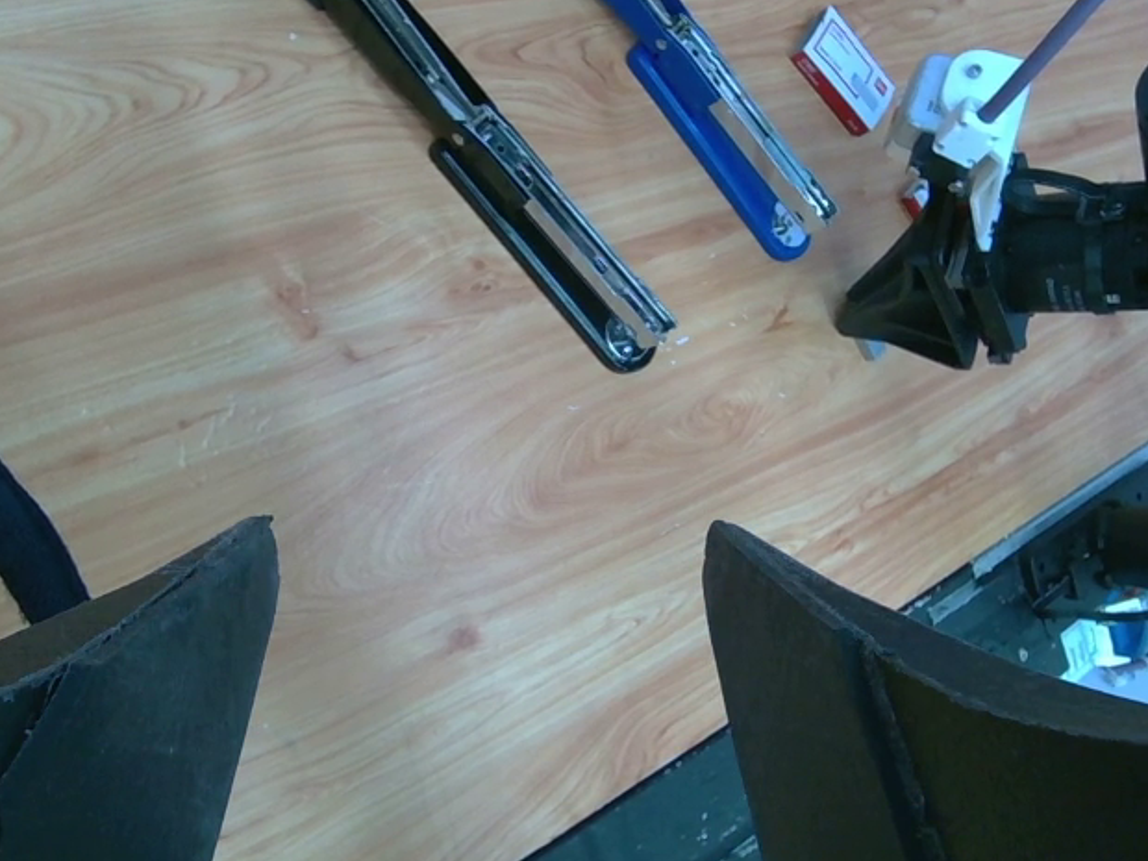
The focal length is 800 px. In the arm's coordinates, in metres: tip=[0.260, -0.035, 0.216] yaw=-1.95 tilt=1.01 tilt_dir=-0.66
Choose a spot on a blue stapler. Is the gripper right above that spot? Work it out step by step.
Blue stapler: pixel (784, 204)
Where the gripper would land: (286, 509)
Error right in the picture ≈ 0.265 m
Error up in the picture ≈ 0.170 m
Picture right, in the arm's axes = (cos(yaw), sin(yaw)) = (cos(-1.95), sin(-1.95)) = (-0.370, -0.929)
Picture up, in the arm's axes = (-sin(yaw), cos(yaw)) = (0.929, -0.370)
Move = error right * picture right + error up * picture up = 0.265 * (-0.370, -0.929) + 0.170 * (0.929, -0.370) = (0.060, -0.309) m
Goal = tip + move = (0.260, -0.035) + (0.060, -0.309) = (0.320, -0.344) m
Distance to move = sqrt(0.060^2 + (-0.309)^2) = 0.315 m
Lined up (within 0.02 m)? 0.315 >= 0.02, so no
